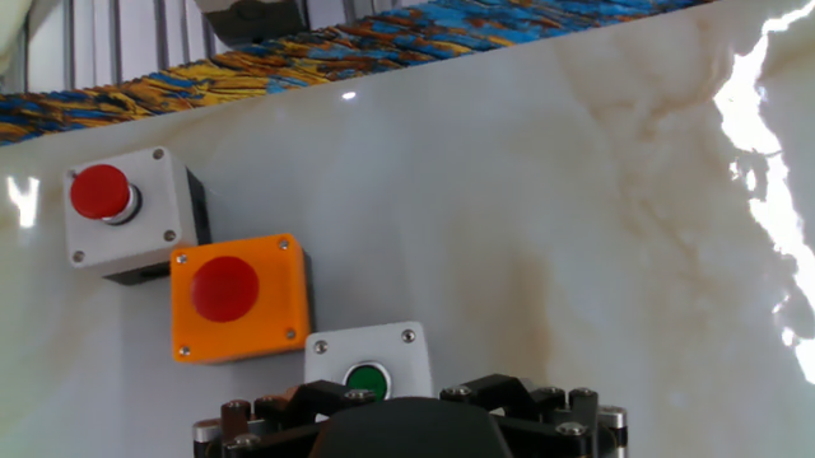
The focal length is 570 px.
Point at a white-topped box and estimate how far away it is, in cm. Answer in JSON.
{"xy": [121, 209], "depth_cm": 35.6}
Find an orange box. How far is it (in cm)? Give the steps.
Location: (240, 295)
Endpoints: (172, 306), (306, 292)
Apparent span = sqrt((306 - 172)^2 + (306 - 292)^2) = 135 px
True span: about 8.3 cm
Depth = focal length * true span / apparent span = 570 * 8.3 / 135 = 35.0 cm
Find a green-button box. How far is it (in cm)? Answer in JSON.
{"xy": [367, 369], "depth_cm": 33.1}
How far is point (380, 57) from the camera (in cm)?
48.0
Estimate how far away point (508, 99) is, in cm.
46.6
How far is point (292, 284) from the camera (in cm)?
36.6
